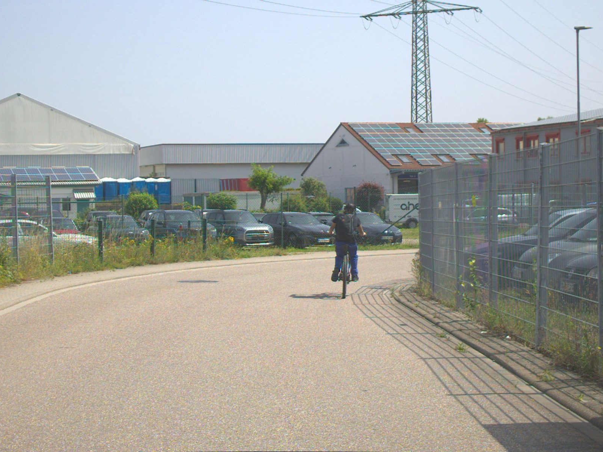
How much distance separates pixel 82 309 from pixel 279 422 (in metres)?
9.82

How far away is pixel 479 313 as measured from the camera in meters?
17.1

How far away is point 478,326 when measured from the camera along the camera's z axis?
52.4ft

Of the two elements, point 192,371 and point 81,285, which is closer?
point 192,371

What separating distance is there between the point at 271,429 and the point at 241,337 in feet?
19.8

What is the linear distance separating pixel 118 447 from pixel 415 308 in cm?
1159

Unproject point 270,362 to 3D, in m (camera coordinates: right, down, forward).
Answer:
(-0.30, 1.31, 12.40)

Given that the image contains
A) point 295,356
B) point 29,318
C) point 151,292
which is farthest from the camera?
point 151,292

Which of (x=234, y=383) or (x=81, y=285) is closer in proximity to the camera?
(x=234, y=383)

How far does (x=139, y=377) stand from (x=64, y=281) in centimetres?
1357

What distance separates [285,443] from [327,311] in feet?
34.5

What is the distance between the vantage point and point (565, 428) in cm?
890

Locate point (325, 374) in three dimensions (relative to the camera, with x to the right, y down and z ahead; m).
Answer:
(0.21, 1.33, 11.65)

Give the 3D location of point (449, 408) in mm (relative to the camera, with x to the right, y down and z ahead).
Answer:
(1113, 1367, 9744)

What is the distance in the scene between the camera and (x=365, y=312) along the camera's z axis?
18560 millimetres

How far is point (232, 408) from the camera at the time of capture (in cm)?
956

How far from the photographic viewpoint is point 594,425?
29.6 ft

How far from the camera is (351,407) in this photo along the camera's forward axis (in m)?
9.78

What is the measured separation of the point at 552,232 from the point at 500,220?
2.60 meters

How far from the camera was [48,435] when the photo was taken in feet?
27.8

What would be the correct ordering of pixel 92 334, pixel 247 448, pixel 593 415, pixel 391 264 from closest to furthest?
pixel 247 448, pixel 593 415, pixel 92 334, pixel 391 264

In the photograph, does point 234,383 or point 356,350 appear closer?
point 234,383

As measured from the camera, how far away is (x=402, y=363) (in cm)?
1249
